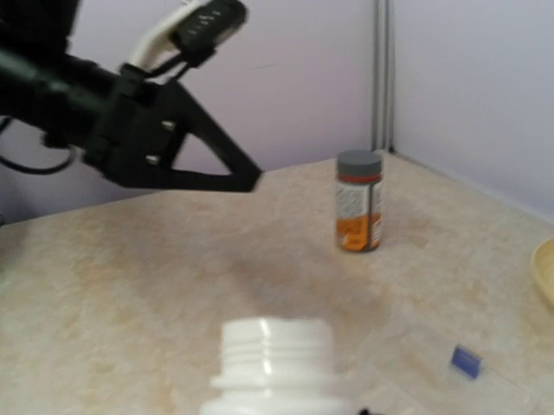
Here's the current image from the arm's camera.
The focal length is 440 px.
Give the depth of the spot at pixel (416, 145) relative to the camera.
It's 836 mm away.
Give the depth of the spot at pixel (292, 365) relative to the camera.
It's 82 mm away.
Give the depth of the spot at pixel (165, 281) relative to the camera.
It's 468 mm away.
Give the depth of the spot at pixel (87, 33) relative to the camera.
It's 625 mm away.
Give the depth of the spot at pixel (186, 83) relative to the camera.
It's 716 mm away.
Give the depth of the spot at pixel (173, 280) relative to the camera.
It's 469 mm away.
